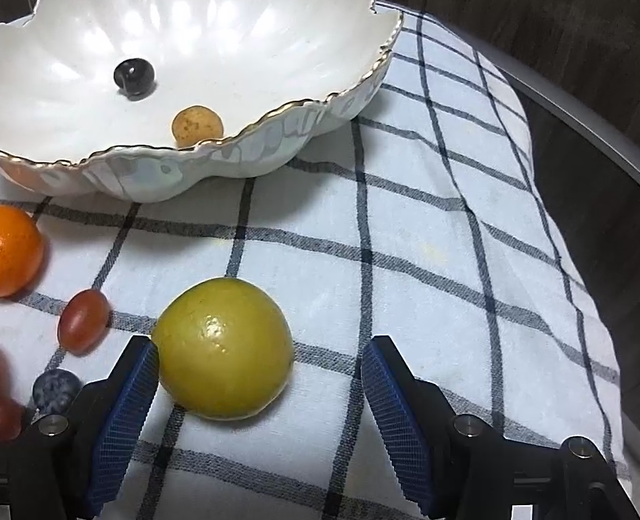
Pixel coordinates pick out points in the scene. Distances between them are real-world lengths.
dist the spot at (352, 62) to the spot at (148, 477): 238 mm
true distance the spot at (269, 513) to the spot at (608, 258): 533 mm
depth at the spot at (404, 511): 126 mm
farther from lens, the spot at (269, 513) or the spot at (606, 145): The spot at (606, 145)
